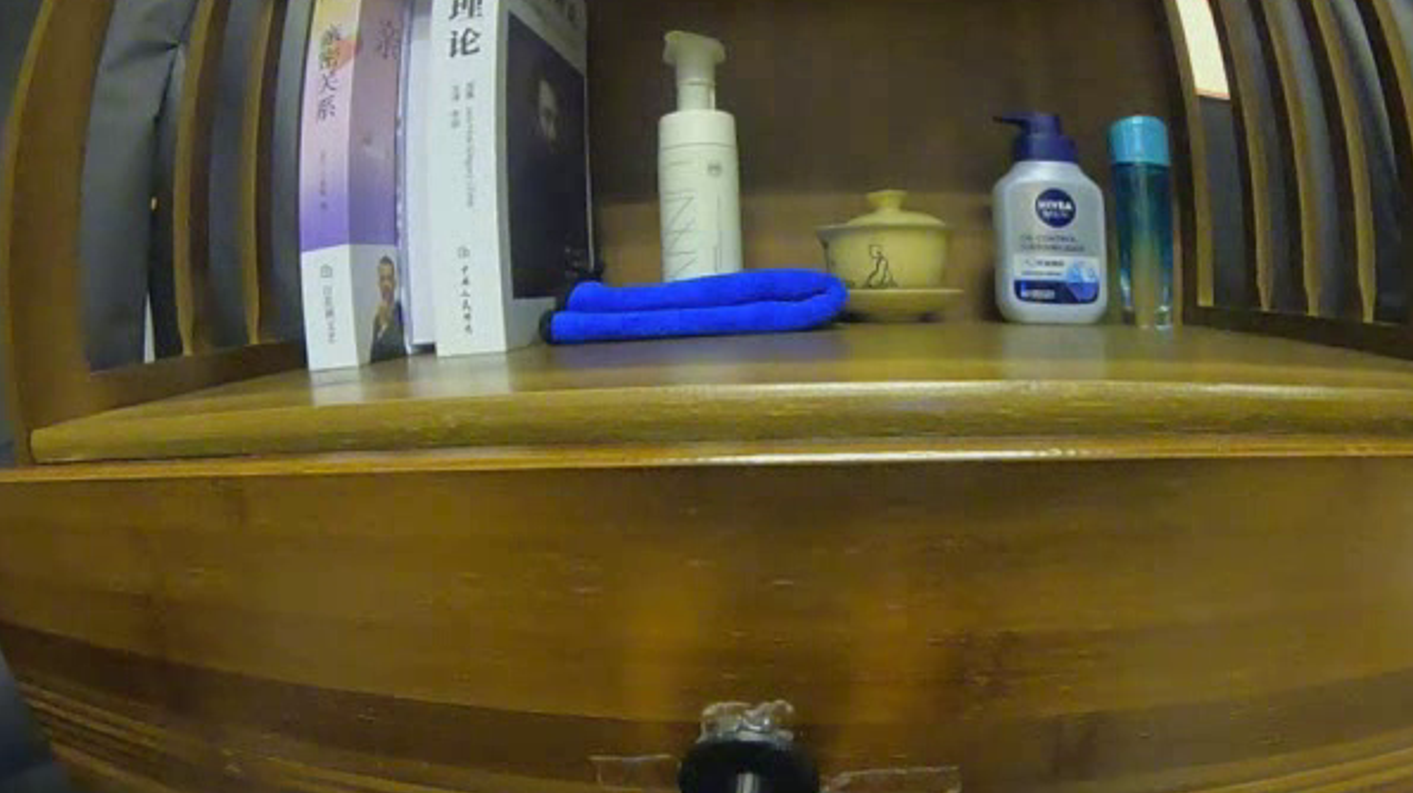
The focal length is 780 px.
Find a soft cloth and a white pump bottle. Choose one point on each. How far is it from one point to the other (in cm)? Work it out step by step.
Soft cloth: pixel (751, 302), depth ≈ 34.2 cm
White pump bottle: pixel (699, 129), depth ≈ 36.3 cm
Offset across the image ≈ 12.4 cm
Depth offset = 36.3 − 34.2 = 2.1 cm
Distance = √(offset across the image² + depth offset²) = √(12.4² + 2.1²) = 12.6 cm
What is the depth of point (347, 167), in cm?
28.5
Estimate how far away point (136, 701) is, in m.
0.181
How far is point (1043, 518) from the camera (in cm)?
13.6
